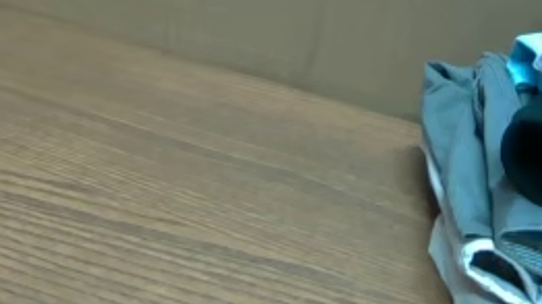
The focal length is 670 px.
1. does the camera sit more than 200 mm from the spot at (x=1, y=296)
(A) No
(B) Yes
B
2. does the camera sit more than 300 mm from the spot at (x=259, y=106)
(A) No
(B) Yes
B
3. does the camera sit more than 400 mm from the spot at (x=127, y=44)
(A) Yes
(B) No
A
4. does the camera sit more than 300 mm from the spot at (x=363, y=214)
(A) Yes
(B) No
A
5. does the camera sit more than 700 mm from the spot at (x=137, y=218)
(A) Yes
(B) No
B
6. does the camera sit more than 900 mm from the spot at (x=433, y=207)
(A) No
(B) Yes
A
